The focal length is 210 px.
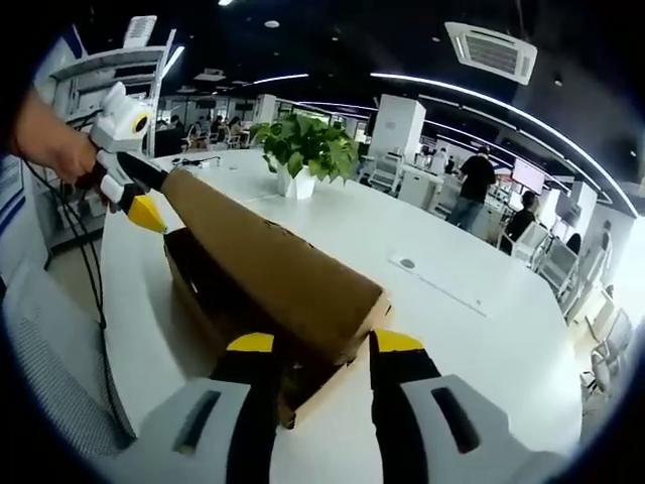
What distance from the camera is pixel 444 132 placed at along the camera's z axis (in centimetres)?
493.4

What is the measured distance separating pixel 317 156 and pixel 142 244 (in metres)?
0.550

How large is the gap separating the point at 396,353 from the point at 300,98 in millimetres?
7248

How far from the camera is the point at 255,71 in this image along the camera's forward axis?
4.148 m

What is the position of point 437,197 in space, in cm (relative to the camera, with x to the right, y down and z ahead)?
(171.8, -61.7, 281.6)

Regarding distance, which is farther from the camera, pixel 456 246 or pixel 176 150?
pixel 176 150

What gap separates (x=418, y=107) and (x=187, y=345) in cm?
614.7

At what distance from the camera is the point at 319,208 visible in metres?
0.708

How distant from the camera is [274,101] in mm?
5664

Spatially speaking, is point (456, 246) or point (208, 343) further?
point (456, 246)

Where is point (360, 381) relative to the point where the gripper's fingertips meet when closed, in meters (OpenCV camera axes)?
(0.035, 0.123, 0.090)

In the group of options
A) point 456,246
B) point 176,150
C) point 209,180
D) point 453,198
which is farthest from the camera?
point 453,198

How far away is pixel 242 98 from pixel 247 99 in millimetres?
183

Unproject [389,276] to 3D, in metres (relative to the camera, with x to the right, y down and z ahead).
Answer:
(0.141, 0.082, 0.432)

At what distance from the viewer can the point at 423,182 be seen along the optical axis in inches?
109.66

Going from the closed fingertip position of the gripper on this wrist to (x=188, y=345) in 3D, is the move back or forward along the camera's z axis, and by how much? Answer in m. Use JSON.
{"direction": "forward", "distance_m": 0.079}

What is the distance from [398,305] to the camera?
357 millimetres

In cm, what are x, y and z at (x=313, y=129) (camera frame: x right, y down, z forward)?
(-2.8, -32.9, 58.4)

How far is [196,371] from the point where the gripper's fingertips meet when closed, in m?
0.197

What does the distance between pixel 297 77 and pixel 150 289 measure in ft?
19.760

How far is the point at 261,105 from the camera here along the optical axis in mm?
5517

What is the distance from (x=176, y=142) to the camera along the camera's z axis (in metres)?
2.068

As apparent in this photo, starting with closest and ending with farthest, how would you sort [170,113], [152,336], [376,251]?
[152,336]
[376,251]
[170,113]

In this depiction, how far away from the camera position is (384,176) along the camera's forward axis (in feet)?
10.404

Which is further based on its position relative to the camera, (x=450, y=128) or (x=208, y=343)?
(x=450, y=128)

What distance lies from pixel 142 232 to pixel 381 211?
31.66 inches

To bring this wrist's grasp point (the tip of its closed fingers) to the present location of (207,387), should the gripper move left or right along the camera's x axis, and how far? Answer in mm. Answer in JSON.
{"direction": "left", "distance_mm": 52}
